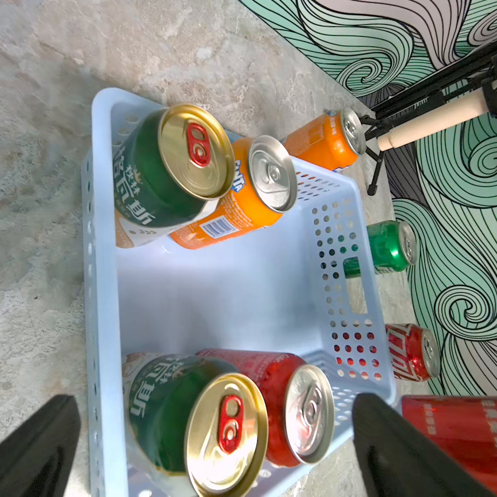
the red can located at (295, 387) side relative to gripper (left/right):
Right
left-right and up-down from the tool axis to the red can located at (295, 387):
Right by 5.2 cm, down by 7.1 cm
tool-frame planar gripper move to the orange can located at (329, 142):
Right by 13.0 cm, up by 3.8 cm
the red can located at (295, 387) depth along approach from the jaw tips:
6.3 cm
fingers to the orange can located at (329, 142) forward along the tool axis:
27.5 cm
